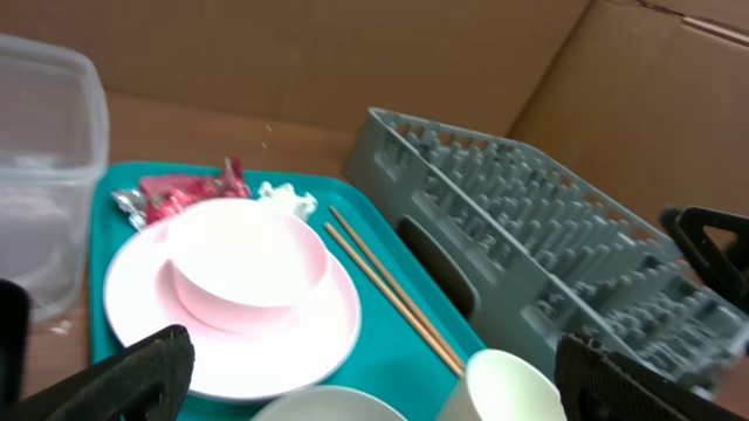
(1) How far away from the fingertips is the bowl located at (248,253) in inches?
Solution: 10.2 in
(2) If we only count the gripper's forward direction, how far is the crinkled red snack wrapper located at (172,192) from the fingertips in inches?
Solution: 9.5 in
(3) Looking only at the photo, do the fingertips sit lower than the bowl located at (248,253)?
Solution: Yes
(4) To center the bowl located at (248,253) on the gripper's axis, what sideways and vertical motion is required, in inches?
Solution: Left by 4.3 in, down by 4.1 in
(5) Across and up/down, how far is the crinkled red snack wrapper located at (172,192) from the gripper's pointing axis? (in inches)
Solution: Left by 7.2 in, down by 2.4 in
